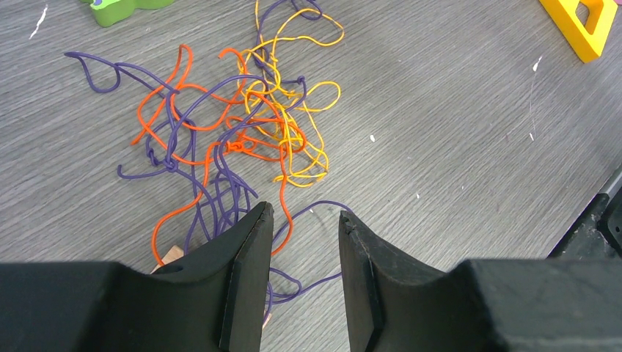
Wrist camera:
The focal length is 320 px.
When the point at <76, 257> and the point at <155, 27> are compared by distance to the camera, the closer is the point at <76, 257>.
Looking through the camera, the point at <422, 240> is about 26.0cm away.
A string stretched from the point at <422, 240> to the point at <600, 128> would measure 28.3cm.
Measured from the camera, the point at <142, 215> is 19.9cm away.
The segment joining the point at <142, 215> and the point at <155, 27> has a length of 13.2cm.
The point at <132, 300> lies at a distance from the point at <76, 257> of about 19.1cm.
